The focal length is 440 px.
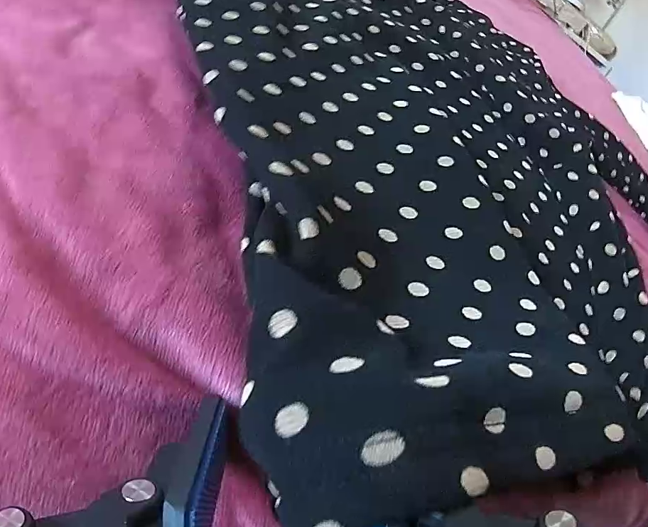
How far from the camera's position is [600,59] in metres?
1.697

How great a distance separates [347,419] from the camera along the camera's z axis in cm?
8.5

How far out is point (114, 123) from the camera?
0.145 metres

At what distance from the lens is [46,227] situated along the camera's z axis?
11.2 centimetres

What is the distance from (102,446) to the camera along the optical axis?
0.091 metres

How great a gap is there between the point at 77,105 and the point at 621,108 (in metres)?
0.982

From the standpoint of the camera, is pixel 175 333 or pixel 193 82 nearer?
pixel 175 333

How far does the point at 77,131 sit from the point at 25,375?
9.1 centimetres

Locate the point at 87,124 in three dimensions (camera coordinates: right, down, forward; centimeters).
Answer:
(-8.7, -5.3, 14.0)

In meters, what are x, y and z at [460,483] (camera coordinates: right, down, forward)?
(0.028, 0.043, 0.076)

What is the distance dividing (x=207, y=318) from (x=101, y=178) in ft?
0.199

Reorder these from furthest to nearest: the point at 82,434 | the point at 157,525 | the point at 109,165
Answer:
the point at 109,165 → the point at 82,434 → the point at 157,525

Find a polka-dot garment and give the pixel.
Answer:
[408,193]

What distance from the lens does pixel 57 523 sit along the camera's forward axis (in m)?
0.059

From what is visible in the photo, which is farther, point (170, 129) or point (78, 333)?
point (170, 129)

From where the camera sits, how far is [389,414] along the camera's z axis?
0.085 meters

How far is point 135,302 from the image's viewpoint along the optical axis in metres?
0.112

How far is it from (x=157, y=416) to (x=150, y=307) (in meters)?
0.030
